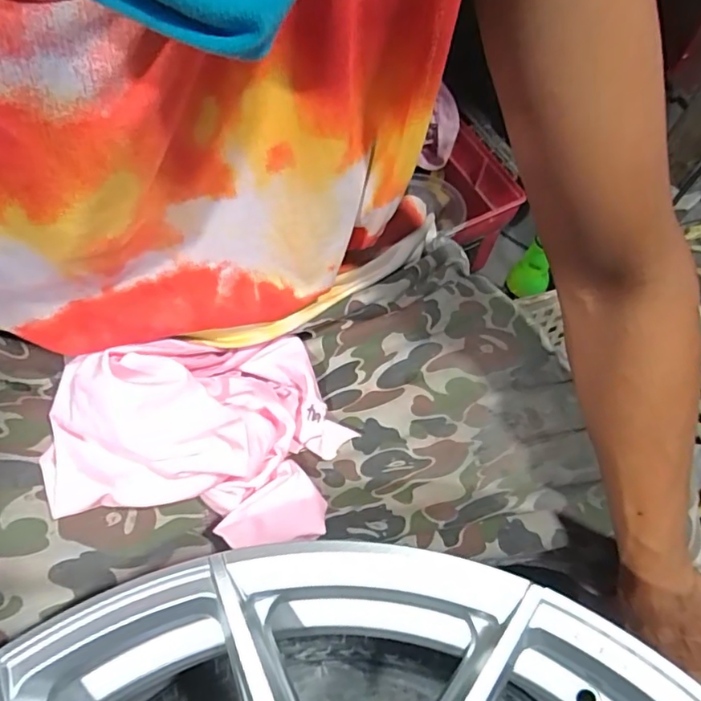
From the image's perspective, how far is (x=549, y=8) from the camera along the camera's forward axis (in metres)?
0.21

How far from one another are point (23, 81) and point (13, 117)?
14 mm

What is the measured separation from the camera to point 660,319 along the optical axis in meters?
0.28

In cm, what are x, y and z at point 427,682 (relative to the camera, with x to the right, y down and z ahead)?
(6.6, 28.3, 43.9)

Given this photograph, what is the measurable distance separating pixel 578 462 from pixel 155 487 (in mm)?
306

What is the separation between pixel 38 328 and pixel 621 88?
0.33m

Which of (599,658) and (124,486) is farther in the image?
(124,486)

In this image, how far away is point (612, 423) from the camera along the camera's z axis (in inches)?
12.66

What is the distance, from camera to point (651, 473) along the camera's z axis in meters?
0.32

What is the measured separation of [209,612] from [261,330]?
7.33 inches

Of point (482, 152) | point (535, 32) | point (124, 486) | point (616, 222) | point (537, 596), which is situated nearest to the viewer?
point (535, 32)

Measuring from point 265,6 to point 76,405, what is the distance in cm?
25.4

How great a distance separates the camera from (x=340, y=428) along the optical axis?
40.8 centimetres

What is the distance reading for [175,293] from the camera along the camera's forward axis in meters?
0.35

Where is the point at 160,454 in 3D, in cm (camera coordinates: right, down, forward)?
(-11.9, 6.6, 33.9)

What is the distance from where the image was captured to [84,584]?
0.35 m

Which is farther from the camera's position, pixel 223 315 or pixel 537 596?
pixel 223 315

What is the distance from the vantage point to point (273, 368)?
427mm

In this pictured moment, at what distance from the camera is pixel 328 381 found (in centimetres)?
43.6

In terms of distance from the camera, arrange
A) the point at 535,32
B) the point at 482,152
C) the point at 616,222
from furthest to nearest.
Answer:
the point at 482,152 → the point at 616,222 → the point at 535,32

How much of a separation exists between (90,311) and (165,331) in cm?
4.6

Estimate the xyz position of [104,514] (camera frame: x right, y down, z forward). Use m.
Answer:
(-0.163, 0.110, 0.360)

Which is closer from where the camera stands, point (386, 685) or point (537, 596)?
point (537, 596)
